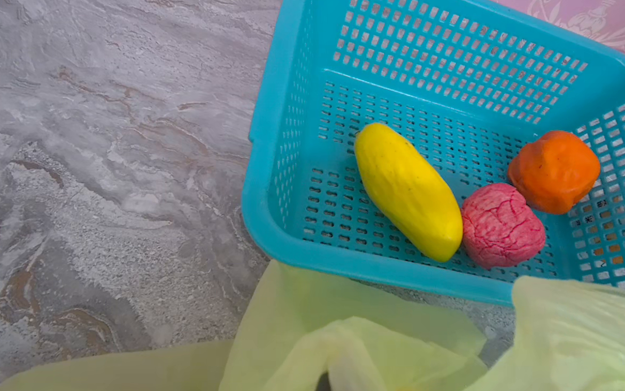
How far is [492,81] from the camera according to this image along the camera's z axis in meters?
0.37

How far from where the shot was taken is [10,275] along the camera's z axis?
9.84 inches

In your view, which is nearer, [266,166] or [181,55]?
[266,166]

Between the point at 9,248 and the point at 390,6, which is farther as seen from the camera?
the point at 390,6

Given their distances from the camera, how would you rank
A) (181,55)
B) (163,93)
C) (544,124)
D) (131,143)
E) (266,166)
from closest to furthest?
(266,166) < (131,143) < (163,93) < (181,55) < (544,124)

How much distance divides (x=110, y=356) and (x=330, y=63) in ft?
0.98

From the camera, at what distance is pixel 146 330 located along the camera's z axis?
252mm

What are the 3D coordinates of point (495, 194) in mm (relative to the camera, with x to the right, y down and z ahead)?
(152, -1, 288)

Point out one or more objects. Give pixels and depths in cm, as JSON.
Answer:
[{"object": "teal basket", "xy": [270, 226], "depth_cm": 18.8}, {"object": "long yellow fruit", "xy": [409, 191], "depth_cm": 28.3}]

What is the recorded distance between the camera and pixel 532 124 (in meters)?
0.40

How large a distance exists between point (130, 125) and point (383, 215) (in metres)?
0.23

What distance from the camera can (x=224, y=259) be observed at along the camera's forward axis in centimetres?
28.1

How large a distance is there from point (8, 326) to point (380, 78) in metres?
0.35

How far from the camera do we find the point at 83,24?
339mm

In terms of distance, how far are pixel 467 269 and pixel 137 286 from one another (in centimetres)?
26.5

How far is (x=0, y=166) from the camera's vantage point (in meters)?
0.28

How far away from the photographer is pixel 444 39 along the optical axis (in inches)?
13.57

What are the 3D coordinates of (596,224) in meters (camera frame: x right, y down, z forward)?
(0.274, 0.026, 0.326)
